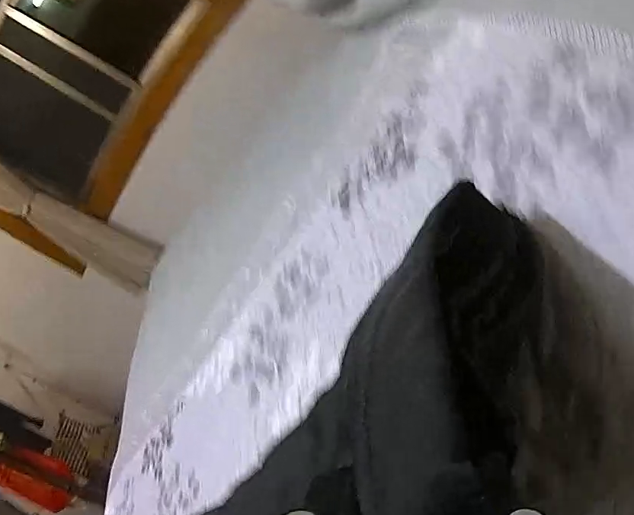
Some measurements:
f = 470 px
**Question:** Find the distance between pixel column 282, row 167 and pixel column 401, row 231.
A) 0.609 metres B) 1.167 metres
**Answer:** A

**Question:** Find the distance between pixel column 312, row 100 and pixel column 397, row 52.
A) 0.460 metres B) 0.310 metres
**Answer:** A

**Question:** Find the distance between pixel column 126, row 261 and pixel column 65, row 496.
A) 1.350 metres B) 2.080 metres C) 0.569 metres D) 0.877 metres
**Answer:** A

